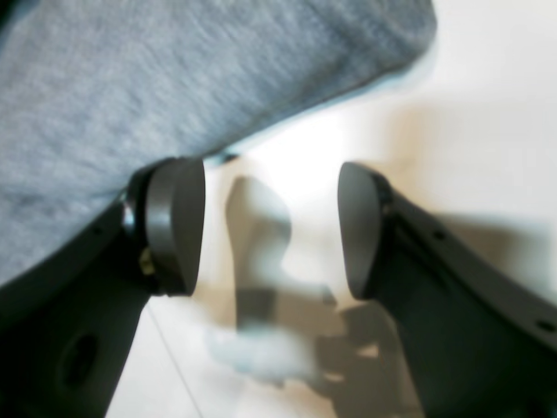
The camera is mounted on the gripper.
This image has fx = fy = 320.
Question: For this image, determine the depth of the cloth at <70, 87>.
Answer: Along the camera's viewing axis, the cloth at <70, 87> is 12.2 cm out.

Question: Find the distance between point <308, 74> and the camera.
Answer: Looking through the camera, point <308, 74> is about 10.9 cm away.

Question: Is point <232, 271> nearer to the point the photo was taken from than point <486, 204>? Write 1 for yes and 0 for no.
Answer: 0

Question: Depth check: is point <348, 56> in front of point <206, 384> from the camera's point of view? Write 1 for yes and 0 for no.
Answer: 1

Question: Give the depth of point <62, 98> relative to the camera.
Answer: In this image, the depth of point <62, 98> is roughly 12.3 cm.

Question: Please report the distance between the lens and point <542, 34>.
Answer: The distance between the lens and point <542, 34> is 9.4 cm.

